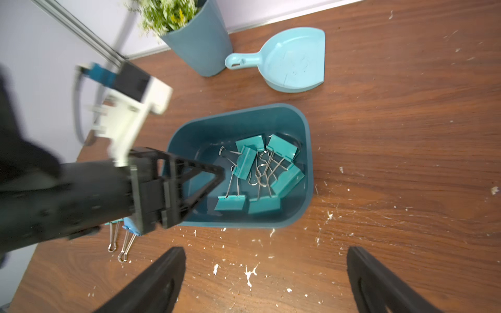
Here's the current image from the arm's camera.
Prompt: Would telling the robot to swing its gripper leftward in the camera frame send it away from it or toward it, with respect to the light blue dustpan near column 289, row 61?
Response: away from it

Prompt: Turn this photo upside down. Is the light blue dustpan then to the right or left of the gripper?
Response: left

